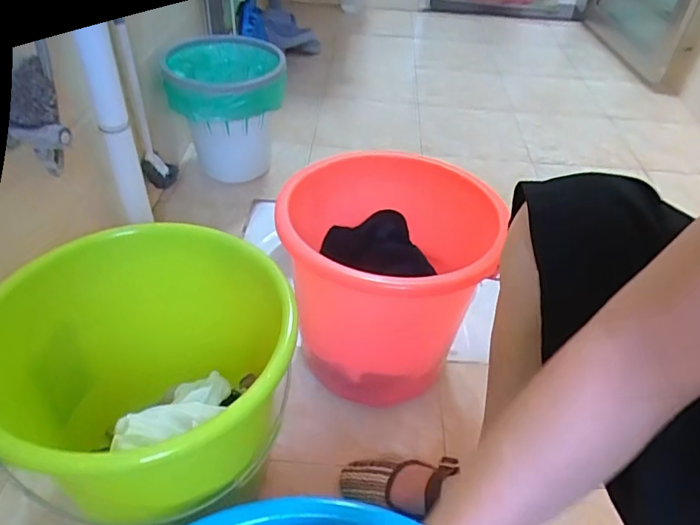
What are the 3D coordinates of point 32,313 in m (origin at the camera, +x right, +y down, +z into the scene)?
(-0.376, 0.060, 0.606)

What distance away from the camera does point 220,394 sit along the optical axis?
2.074 feet

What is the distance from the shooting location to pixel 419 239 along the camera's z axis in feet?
2.899

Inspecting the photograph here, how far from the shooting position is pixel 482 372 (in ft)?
2.832

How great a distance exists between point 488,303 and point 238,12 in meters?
1.068

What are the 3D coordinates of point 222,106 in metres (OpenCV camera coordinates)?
(-0.261, -0.319, 1.049)

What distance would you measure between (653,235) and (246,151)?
3.017 ft

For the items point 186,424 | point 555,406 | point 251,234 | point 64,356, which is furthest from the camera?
point 251,234

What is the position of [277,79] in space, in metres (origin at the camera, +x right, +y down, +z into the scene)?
(-0.150, -0.381, 1.068)

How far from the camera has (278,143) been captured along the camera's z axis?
1.325m

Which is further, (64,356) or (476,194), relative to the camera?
(476,194)

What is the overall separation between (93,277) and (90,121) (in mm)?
333

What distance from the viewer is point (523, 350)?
481 millimetres

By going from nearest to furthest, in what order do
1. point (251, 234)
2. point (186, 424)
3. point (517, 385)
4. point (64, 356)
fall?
1. point (517, 385)
2. point (186, 424)
3. point (64, 356)
4. point (251, 234)

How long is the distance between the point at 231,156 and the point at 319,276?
0.648 meters

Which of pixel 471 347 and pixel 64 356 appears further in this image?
pixel 471 347

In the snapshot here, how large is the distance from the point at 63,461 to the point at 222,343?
0.281 m

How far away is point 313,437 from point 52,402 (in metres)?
0.347

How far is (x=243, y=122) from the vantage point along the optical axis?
1102mm

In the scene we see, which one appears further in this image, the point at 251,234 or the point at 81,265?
the point at 251,234

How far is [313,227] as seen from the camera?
850 millimetres

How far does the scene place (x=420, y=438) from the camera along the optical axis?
0.758m

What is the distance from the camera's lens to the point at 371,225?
2.703 feet
